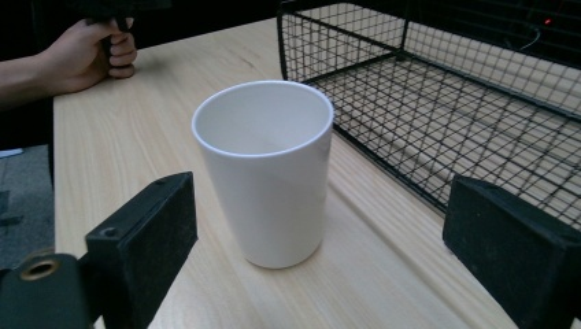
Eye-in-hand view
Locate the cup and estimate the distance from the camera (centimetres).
(267, 170), 13.4 cm

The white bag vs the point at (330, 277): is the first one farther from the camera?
Not in the image

